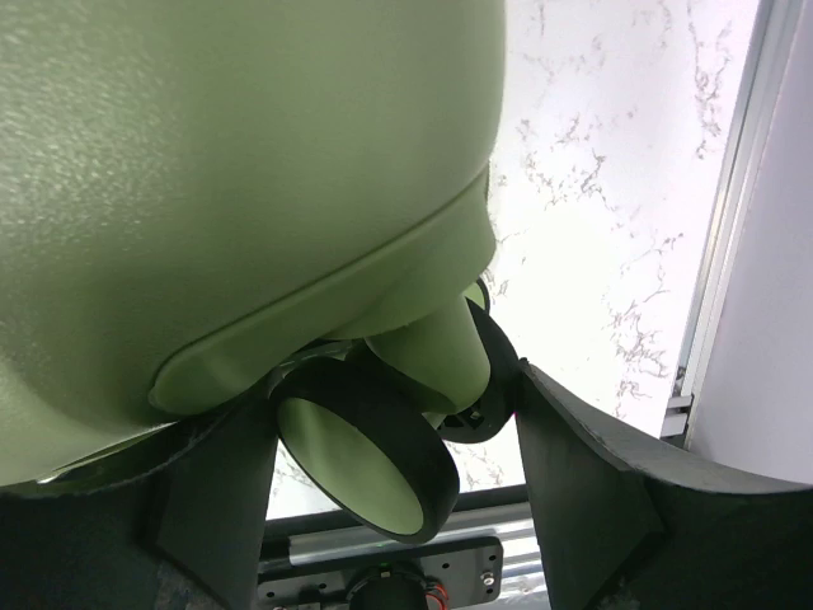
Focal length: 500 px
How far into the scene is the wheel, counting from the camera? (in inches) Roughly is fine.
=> approximately 5 inches
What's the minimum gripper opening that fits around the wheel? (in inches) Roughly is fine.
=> approximately 2 inches
